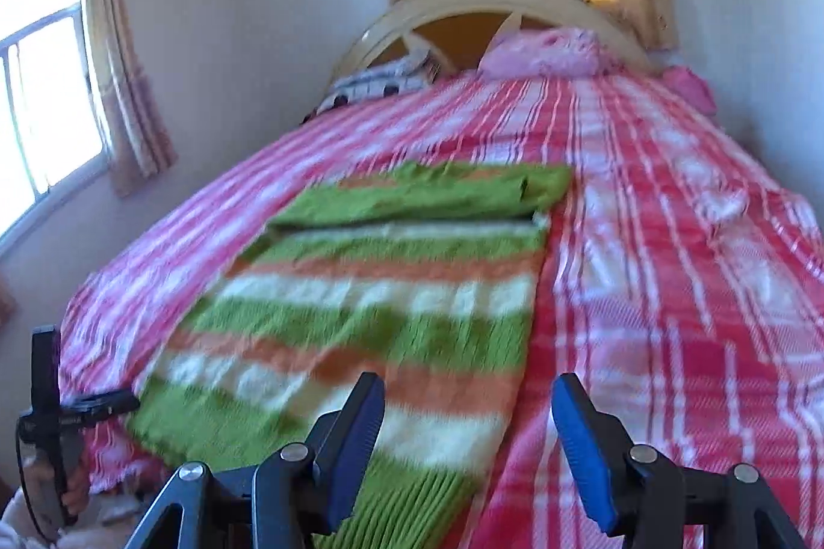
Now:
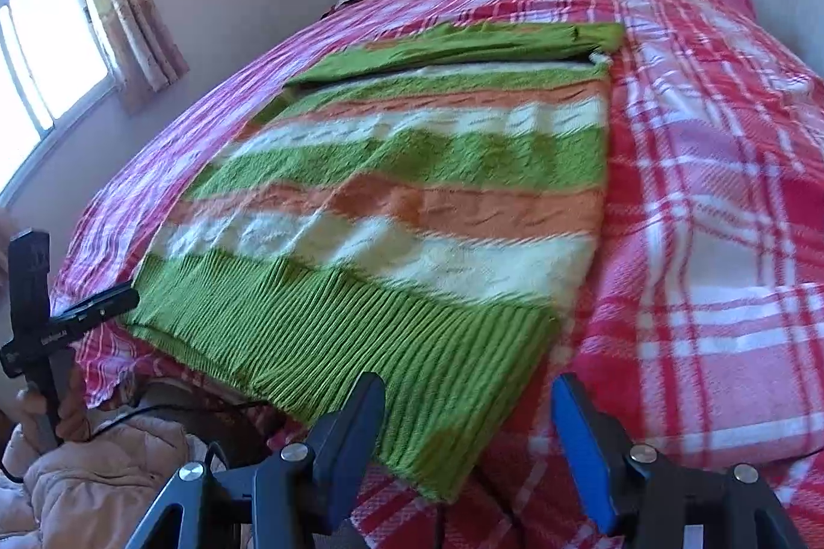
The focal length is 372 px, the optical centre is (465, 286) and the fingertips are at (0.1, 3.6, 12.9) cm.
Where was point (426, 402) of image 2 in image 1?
[386, 533]
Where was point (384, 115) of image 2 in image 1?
[354, 282]
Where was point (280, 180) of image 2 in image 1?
[269, 336]
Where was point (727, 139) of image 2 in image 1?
[635, 311]
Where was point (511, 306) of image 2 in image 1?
[442, 472]
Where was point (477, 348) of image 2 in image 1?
[419, 500]
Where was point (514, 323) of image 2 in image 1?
[443, 485]
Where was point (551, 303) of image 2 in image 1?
[468, 473]
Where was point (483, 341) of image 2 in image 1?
[423, 495]
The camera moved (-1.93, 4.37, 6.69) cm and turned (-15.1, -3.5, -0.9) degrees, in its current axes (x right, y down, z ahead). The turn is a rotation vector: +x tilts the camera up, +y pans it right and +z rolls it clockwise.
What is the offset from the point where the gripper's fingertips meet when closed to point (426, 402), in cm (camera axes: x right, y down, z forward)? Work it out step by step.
Match in image 1: (386, 533)
Lens distortion: too large to triangulate
Depth ≈ 13.0 cm
Right of the camera ≈ -1.4 cm
Down from the camera ≈ 4.2 cm
Offset = (right, down, depth) - fingertips = (-1.4, 4.2, 13.0) - (0.1, 3.6, 12.9) = (-1.5, 0.6, 0.1) cm
Would closing now pinch that exact spot? yes
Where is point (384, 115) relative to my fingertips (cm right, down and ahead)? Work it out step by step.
Match in image 1: (354, 282)
Lens distortion: too large to triangulate
Depth ≈ 27.9 cm
Right of the camera ≈ -6.7 cm
Down from the camera ≈ -14.1 cm
Offset = (right, down, depth) - fingertips = (-6.7, -14.1, 27.9) - (0.1, 3.6, 12.9) = (-6.8, -17.7, 15.0) cm
Would closing now pinch that exact spot? no
